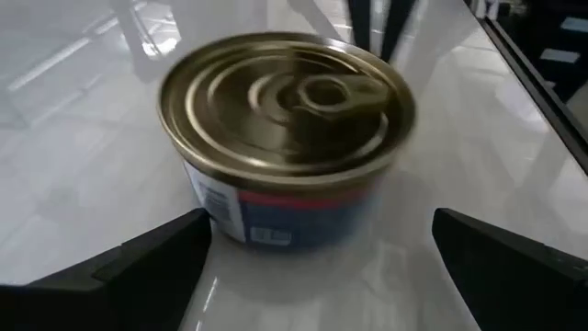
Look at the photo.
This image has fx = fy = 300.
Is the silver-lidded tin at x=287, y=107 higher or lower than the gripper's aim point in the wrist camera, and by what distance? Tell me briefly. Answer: Approximately 41 mm up.
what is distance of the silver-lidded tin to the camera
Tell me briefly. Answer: About 94 mm.
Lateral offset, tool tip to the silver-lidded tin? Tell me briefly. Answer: 13 mm left, roughly.
